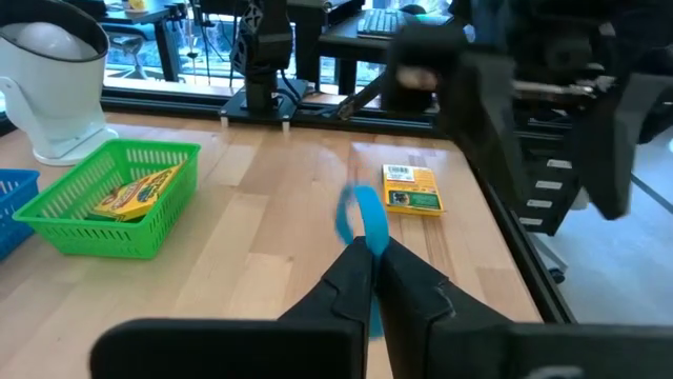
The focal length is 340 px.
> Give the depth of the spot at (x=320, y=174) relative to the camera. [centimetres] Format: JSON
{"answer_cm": 48.6}
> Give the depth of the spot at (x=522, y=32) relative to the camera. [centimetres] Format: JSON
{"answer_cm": 19.1}
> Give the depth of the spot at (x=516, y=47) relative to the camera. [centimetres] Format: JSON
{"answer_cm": 19.3}
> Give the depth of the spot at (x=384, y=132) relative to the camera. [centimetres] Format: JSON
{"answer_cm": 60.4}
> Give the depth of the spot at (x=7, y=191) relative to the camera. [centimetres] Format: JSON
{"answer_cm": 35.0}
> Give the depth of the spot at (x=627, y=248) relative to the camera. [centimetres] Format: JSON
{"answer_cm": 159.9}
